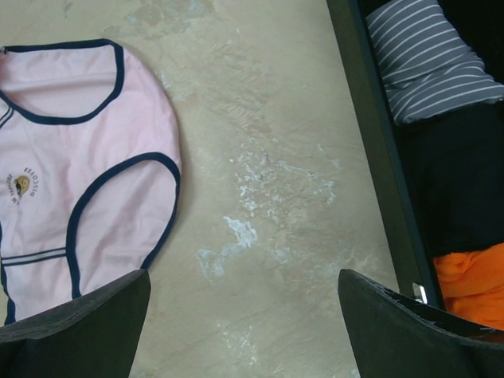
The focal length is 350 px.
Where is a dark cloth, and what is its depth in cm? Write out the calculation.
Location: (453, 151)
Edges: (444, 114), (481, 249)
Apparent size = sqrt((481 - 444)^2 + (249 - 114)^2) = 140 px
Physical size ≈ 8.5 cm
Distance = focal length * physical size / apparent size = 350 * 8.5 / 140 = 21.2 cm
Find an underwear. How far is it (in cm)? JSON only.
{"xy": [59, 116], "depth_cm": 34.1}
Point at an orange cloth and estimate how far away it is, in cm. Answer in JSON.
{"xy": [502, 289], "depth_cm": 20.0}
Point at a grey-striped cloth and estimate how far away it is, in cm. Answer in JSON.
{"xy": [436, 80], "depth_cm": 21.9}
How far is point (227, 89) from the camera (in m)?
0.309
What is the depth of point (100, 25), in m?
0.343
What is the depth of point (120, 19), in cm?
34.0
